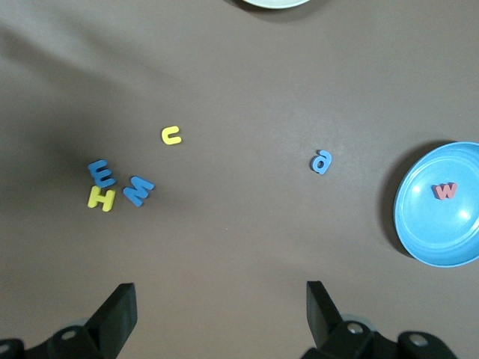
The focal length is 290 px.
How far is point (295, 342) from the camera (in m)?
0.48
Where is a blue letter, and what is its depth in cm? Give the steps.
Location: (137, 194)
Edges: (130, 200), (144, 179)
Span in pixels = √((144 − 130)² + (200 − 179)²) = 25 px
Actual span ≈ 3.6 cm
Distance from the camera = focal length × actual span ÷ span in pixels = 290 × 3.6 ÷ 25 = 41.8 cm
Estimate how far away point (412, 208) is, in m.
0.45
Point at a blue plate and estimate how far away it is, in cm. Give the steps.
Location: (438, 229)
Edges: (436, 149), (436, 265)
Span in pixels = 265 − 149 = 116 px
Actual span ≈ 18.4 cm
Distance from the camera = focal length × actual span ÷ span in pixels = 290 × 18.4 ÷ 116 = 46.0 cm
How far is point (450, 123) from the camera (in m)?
0.44
